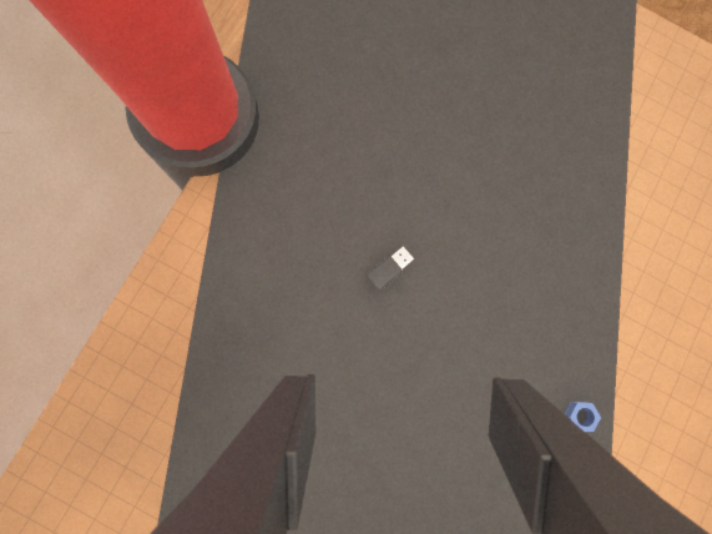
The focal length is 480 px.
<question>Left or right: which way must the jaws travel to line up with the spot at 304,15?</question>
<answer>Pretty sure it's left.</answer>
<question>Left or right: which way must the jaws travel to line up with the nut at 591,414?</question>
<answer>Pretty sure it's right.</answer>
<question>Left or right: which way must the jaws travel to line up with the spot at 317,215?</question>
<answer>Pretty sure it's left.</answer>
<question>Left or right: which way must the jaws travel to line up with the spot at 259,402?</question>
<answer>Pretty sure it's left.</answer>
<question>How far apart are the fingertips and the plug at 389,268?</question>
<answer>roughly 22.5 centimeters</answer>
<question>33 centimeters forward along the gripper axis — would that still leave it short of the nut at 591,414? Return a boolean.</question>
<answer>False</answer>
